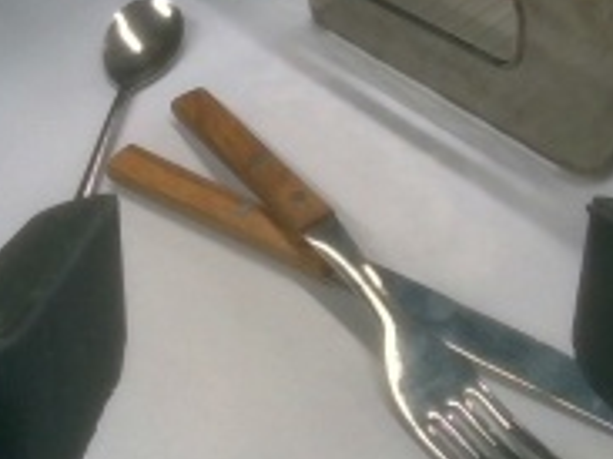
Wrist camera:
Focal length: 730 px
<question>Report the depth value at the wooden-handled fork at pixel (413, 356).</question>
<answer>21.0cm</answer>
<question>quick q: point (313, 31) under 66cm from the cam? Reply YES or NO.</question>
<answer>YES</answer>
<question>From the camera, how far is the wooden-handled knife at pixel (195, 199)?</question>
<answer>24.8cm</answer>
<question>Depth to the steel spoon at pixel (139, 41), please.</question>
<answer>31.3cm</answer>
<question>From where the camera sits, does point (457, 242) lie nearer than point (209, 38)? Reply YES or NO.</question>
<answer>YES</answer>
<question>Let me know the depth of point (527, 25).</question>
<answer>21.7cm</answer>
<question>Give me the range from the camera to point (283, 269).</question>
<answer>23.7cm</answer>
